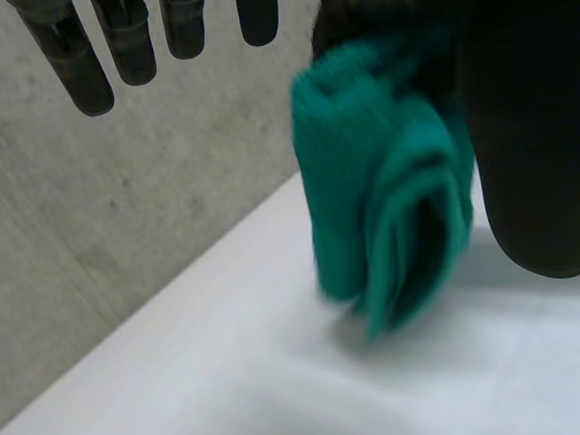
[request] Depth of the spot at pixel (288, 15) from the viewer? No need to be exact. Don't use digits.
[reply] eighty-nine centimetres
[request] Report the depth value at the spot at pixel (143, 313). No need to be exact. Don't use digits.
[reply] sixty-five centimetres
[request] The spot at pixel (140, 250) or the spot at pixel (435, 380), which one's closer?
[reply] the spot at pixel (435, 380)
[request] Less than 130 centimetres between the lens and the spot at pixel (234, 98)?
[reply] yes
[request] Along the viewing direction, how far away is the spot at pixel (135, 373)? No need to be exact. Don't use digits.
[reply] fifty centimetres
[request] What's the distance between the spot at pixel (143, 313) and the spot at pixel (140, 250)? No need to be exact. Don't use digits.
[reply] ten centimetres
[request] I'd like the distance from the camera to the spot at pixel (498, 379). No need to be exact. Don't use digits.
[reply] twenty-seven centimetres
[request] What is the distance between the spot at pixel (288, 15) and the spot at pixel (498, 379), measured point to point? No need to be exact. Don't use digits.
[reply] eighty centimetres
